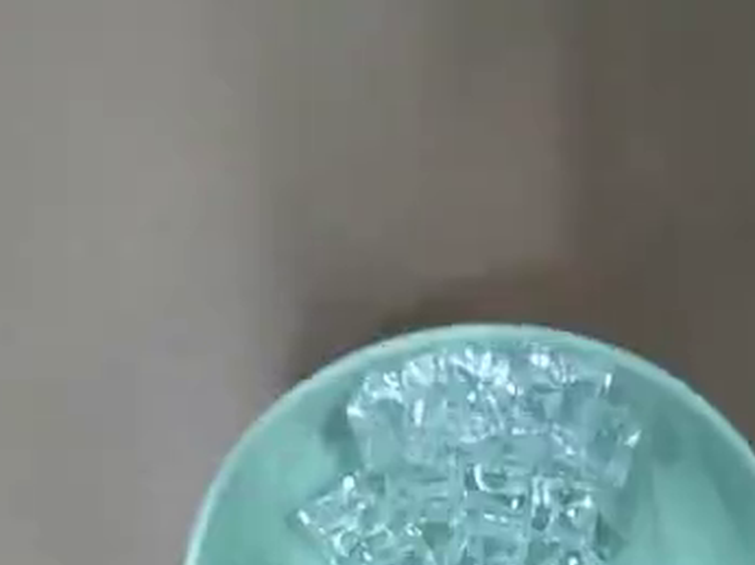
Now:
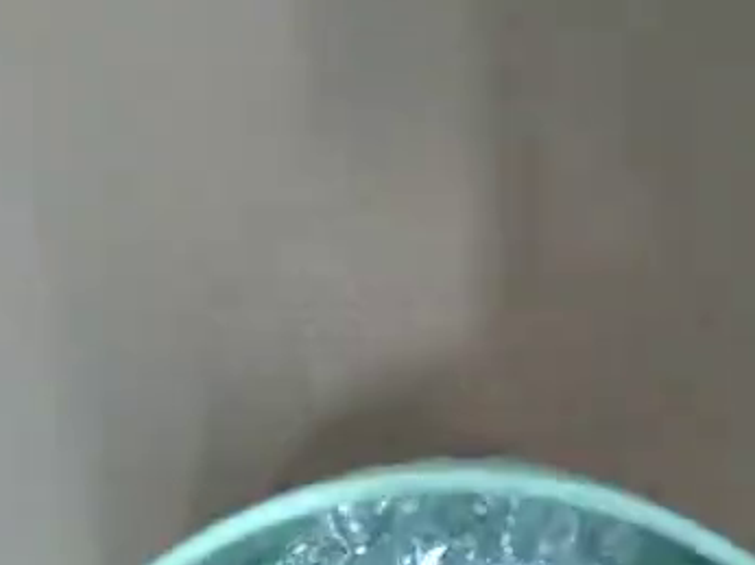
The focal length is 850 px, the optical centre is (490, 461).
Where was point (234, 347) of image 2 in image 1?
[310, 249]
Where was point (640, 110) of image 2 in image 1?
[617, 63]
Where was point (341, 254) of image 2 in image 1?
[392, 176]
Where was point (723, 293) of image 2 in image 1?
[681, 204]
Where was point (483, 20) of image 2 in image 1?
out of view
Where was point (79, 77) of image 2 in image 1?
[196, 42]
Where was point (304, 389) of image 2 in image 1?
[363, 281]
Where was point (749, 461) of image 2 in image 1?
[703, 335]
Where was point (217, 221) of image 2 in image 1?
[298, 151]
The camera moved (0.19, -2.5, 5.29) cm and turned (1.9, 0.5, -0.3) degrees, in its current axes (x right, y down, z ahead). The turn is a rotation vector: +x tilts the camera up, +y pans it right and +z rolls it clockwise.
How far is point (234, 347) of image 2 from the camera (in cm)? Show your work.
Match in image 1: (310, 249)
Lens distortion: small
With the camera's turn undone = (310, 249) rotated by (-1.9, -0.5, 0.3) degrees = (305, 277)
Parallax in x = 305 - 234 = 71 px
Pixels from centre = 305 - 490 = -185 px
Depth = (focal length * move right - pixels from centre * move ahead) / parallax = (850 * 0.19 - (-185) * 5.29) / 71 = (161.5 - (-978.65)) / 71 = 1140.15 / 71 = 16.1 cm
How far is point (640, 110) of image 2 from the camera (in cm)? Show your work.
Match in image 1: (617, 63)
Lens distortion: small
With the camera's turn undone = (617, 63) rotated by (-1.9, -0.5, 0.3) degrees = (610, 98)
Parallax in x = 610 - 640 = -30 px
Pixels from centre = 610 - 490 = 120 px
Depth = (focal length * move right - pixels from centre * move ahead) / parallax = (850 * 0.19 - 120 * 5.29) / (-30) = (161.5 - 634.8) / (-30) = -473.3 / (-30) = 15.8 cm
